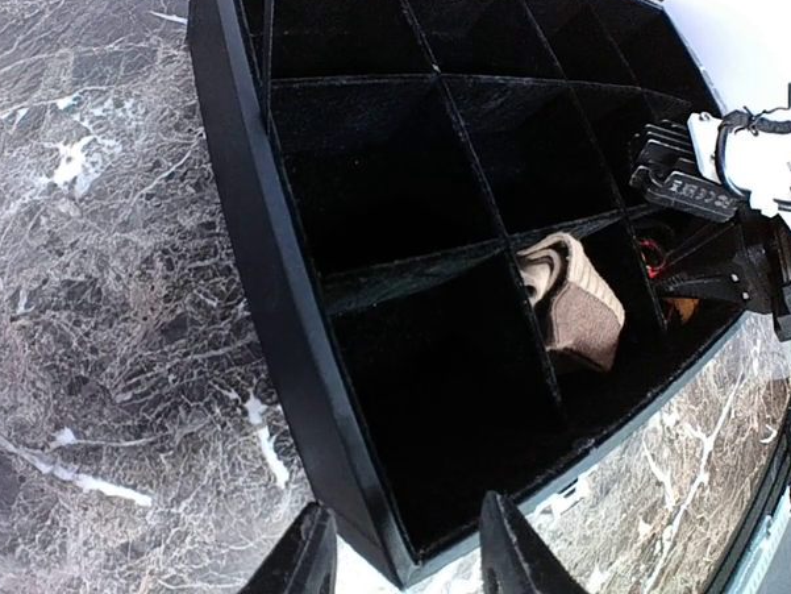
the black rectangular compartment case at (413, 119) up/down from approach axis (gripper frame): up 7cm
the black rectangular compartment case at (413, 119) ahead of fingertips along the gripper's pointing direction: 14cm
